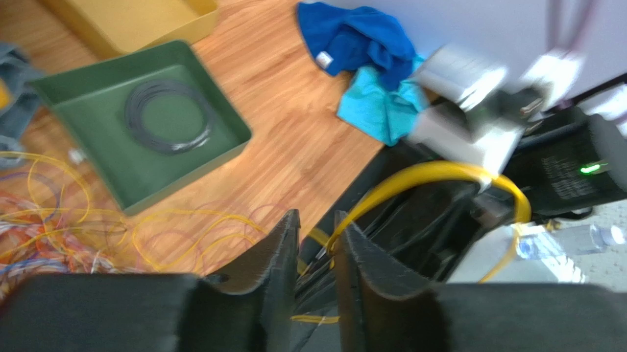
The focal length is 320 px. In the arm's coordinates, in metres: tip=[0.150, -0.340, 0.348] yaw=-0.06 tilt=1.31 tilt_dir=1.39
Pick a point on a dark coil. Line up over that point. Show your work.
Dark coil: pixel (168, 117)
Going straight down, the gripper lands at: (212, 280)
Gap right in the image ≈ -0.098 m
Gap up in the image ≈ 0.229 m
Image right, in the arm's axes = (cos(yaw), sin(yaw)) = (cos(-0.06), sin(-0.06)) = (0.998, -0.060)
Image up, in the arm's axes = (-sin(yaw), cos(yaw)) = (0.060, 0.998)
Move = gap right × image right + gap up × image up = -0.098 × (0.998, -0.060) + 0.229 × (0.060, 0.998) = (-0.084, 0.234) m
New position = tip + move = (0.150, -0.340) + (-0.084, 0.234) = (0.066, -0.106) m
Length of the move = √((-0.084)² + 0.234²) = 0.249 m
Lined up before moving (within 0.02 m)? 0.249 ≥ 0.02, so no
